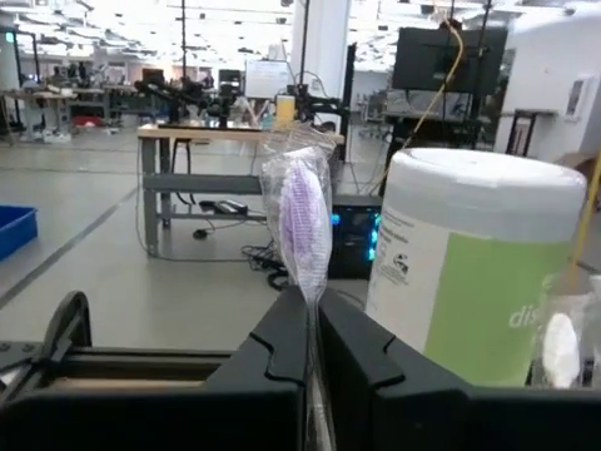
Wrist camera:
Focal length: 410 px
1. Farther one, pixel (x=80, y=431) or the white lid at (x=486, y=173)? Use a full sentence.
Measured from the camera, the farther of pixel (x=80, y=431) and the white lid at (x=486, y=173) is the white lid at (x=486, y=173).
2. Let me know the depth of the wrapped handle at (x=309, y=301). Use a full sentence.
The depth of the wrapped handle at (x=309, y=301) is 10 centimetres.
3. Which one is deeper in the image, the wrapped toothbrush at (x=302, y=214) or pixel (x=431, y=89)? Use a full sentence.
Between pixel (x=431, y=89) and the wrapped toothbrush at (x=302, y=214), the greater distance from the camera belongs to pixel (x=431, y=89).
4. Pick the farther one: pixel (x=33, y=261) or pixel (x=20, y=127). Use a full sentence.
Between pixel (x=33, y=261) and pixel (x=20, y=127), the object deeper in the scene is pixel (x=20, y=127).
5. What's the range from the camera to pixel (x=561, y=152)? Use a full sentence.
Pixel (x=561, y=152) sits 535 centimetres from the camera.
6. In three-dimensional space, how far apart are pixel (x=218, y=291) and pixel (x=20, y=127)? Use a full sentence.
distance from pixel (x=218, y=291) to pixel (x=20, y=127) is roughly 500 centimetres
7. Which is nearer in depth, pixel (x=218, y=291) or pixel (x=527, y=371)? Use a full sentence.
The nearer to the camera, of pixel (x=218, y=291) and pixel (x=527, y=371), is pixel (x=527, y=371).
